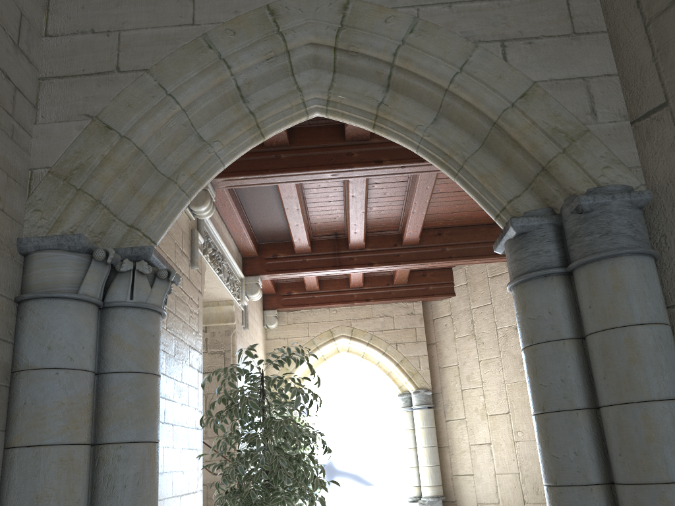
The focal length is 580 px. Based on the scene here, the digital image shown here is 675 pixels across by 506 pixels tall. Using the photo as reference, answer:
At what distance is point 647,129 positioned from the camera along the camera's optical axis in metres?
2.06

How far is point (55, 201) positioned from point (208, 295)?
3.54m

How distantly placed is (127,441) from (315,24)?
1.64 meters

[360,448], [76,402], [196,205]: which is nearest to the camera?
[76,402]

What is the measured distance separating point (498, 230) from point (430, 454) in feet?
9.56

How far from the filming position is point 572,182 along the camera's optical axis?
1.99m

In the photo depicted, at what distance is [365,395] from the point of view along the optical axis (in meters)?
9.36

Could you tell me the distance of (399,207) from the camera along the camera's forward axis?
5.85 metres

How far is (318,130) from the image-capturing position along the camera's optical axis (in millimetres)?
4252

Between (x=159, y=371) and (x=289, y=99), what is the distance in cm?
115

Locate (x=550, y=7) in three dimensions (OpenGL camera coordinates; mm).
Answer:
(805, 1029, -2204)

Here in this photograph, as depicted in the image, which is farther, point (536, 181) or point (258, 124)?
point (258, 124)

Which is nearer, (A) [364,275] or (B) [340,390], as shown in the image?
(A) [364,275]

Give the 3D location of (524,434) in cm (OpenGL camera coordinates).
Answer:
(216, -178, -674)

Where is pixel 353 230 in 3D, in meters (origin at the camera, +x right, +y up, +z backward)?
(0.16, 0.50, -5.87)

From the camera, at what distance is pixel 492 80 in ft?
6.94

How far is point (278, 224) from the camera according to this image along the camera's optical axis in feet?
19.6

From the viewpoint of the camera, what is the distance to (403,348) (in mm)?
7683

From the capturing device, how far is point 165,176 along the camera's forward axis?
2220mm

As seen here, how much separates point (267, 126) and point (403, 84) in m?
0.55

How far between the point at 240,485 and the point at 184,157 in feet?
6.24

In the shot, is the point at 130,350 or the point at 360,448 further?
the point at 360,448

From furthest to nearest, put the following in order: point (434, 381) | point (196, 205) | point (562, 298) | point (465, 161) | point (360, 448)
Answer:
point (360, 448)
point (434, 381)
point (196, 205)
point (465, 161)
point (562, 298)
